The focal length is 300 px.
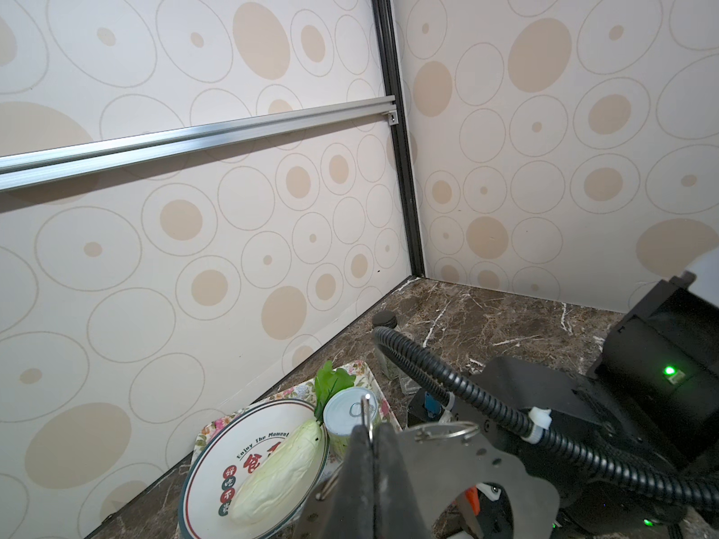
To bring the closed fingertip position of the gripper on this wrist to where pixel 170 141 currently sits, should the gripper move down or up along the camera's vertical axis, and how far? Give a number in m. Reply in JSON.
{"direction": "up", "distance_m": 0.217}

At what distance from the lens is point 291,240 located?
0.621m

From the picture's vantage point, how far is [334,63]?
0.635 m

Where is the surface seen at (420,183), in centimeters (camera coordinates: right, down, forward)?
(16.7, -21.8, 81.2)

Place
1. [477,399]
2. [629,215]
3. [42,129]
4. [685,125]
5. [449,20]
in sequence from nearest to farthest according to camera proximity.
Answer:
[477,399] < [42,129] < [685,125] < [629,215] < [449,20]

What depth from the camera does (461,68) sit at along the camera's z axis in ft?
2.084

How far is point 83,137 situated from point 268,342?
0.400 m

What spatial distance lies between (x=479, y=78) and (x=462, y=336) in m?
0.498

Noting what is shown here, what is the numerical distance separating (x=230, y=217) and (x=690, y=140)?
2.453 feet

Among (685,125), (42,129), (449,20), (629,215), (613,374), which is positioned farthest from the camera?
(449,20)

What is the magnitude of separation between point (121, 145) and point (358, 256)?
1.597 ft

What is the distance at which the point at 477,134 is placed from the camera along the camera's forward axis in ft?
2.169

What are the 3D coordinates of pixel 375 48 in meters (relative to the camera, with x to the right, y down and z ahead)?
(0.039, -0.487, 0.710)

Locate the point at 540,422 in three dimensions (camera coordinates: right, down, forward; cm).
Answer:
(8.4, 6.7, 13.7)

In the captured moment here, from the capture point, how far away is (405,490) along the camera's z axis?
0.067m

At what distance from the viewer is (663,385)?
148 mm

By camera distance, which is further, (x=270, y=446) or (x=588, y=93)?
(x=588, y=93)

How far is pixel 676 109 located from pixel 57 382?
3.128 feet

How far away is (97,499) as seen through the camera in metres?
0.441

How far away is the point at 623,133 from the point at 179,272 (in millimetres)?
768

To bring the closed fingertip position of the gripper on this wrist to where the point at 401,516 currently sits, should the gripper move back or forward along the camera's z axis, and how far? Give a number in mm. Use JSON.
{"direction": "back", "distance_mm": 33}

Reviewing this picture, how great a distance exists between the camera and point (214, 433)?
0.507 meters

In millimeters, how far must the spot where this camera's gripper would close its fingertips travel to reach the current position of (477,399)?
63

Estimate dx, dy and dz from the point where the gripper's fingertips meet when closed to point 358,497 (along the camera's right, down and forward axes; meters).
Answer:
(-0.003, -0.005, -0.028)

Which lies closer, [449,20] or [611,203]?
[611,203]

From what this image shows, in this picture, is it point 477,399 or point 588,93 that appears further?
point 588,93

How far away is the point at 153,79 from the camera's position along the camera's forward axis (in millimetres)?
429
